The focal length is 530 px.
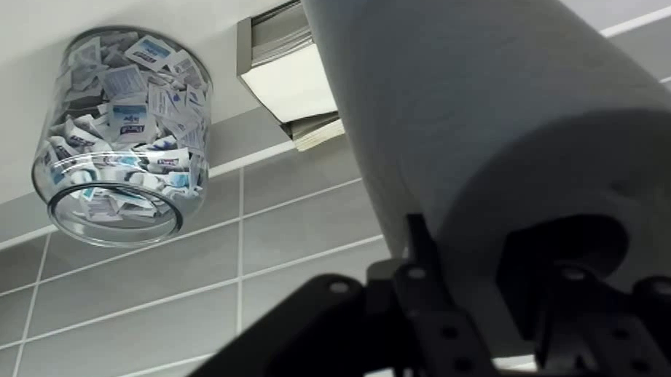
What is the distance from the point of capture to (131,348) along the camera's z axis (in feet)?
2.663

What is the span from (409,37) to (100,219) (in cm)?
71.0

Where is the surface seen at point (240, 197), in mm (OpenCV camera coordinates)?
(-151, 15, 870)

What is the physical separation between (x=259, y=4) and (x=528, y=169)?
0.696 m

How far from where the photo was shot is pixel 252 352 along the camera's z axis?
0.099 metres

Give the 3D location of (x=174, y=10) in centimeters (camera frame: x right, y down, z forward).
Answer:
(-22.2, -24.7, 75.7)

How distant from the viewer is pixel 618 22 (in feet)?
2.378

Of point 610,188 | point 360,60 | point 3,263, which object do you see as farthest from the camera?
point 3,263

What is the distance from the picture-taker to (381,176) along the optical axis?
177mm

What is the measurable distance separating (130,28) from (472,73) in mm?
733

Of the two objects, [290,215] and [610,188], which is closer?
[610,188]

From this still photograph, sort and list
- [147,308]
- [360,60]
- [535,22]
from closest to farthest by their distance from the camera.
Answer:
[535,22] < [360,60] < [147,308]

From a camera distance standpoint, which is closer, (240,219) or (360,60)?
(360,60)

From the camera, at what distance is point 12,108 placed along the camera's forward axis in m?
0.884

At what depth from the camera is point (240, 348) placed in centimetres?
10.0

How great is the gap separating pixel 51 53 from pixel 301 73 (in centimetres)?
37.5

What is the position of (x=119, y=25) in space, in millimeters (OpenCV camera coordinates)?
(-301, -229, 771)

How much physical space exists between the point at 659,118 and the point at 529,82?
0.032m

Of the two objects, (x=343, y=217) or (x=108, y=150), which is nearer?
(x=108, y=150)

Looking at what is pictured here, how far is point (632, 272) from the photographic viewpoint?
15.3 centimetres

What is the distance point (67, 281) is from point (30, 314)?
0.081 meters

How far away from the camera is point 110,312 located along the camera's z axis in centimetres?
86.3

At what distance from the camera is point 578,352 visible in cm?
9.7
